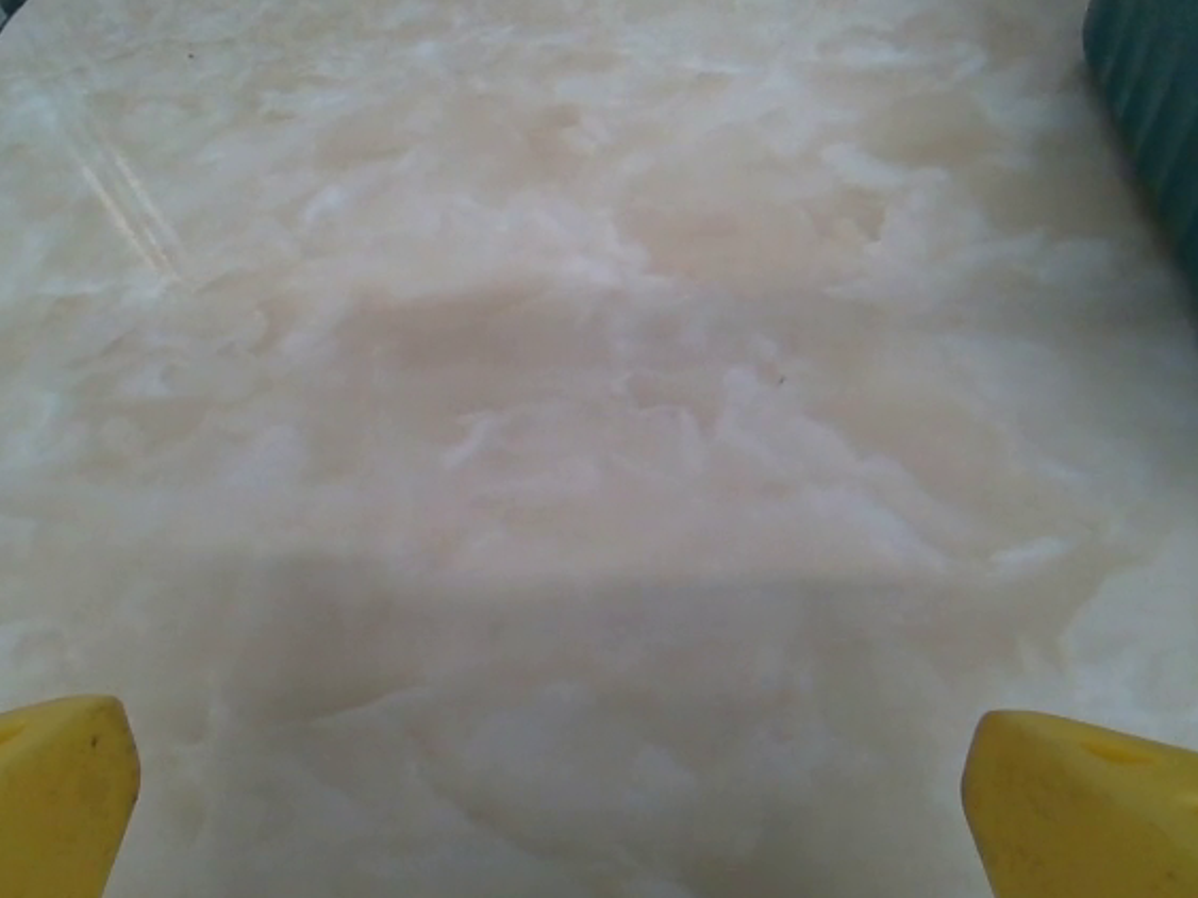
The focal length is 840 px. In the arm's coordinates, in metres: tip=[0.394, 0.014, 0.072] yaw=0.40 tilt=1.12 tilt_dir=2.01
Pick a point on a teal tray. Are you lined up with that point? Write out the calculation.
Teal tray: pixel (1175, 73)
Going straight down, the gripper lands at: (581, 860)
Error right in the image ≈ 0.141 m
Error up in the image ≈ 0.152 m
Image right, in the arm's axes = (cos(yaw), sin(yaw)) = (cos(0.40), sin(0.40)) = (0.921, 0.389)
Image up, in the arm's axes = (-sin(yaw), cos(yaw)) = (-0.389, 0.921)
Move = error right × image right + error up × image up = 0.141 × (0.921, 0.389) + 0.152 × (-0.389, 0.921) = (0.071, 0.195) m
Target = tip + move = (0.394, 0.014) + (0.071, 0.195) = (0.465, 0.209) m
Length of the move = √(0.071² + 0.195²) = 0.208 m
Lined up (within 0.02 m)? 0.208 ≥ 0.02, so no
